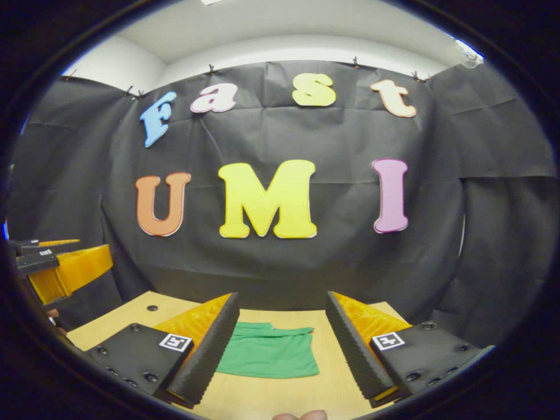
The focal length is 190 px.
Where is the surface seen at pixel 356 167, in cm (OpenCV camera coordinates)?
(28.1, -18.1, 63.5)

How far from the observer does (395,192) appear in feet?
1.99

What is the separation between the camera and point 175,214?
65.4 cm

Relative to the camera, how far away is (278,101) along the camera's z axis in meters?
0.69

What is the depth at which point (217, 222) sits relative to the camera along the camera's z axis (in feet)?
2.15

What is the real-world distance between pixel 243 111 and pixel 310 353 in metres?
1.03

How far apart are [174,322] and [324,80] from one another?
3.450ft

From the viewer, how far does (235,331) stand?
485 millimetres

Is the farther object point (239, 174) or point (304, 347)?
point (239, 174)

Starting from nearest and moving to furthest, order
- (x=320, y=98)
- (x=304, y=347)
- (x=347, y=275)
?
(x=304, y=347), (x=347, y=275), (x=320, y=98)

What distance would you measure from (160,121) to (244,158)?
567 mm

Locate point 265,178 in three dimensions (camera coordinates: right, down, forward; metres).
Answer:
(-0.053, -0.126, 0.657)

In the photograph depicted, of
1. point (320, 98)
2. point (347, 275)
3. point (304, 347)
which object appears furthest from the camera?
point (320, 98)

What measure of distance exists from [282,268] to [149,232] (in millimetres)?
580

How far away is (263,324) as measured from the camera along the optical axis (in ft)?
1.76

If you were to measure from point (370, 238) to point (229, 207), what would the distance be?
1.723 feet

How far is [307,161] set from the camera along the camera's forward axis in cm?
65.1

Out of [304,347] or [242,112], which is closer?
[304,347]

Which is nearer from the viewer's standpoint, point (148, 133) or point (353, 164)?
point (353, 164)

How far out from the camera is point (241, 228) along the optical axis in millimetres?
647

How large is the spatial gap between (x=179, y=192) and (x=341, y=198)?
2.014 feet

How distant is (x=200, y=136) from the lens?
0.68 m

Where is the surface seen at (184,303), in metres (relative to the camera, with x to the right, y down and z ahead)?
(-0.411, 0.447, 0.626)
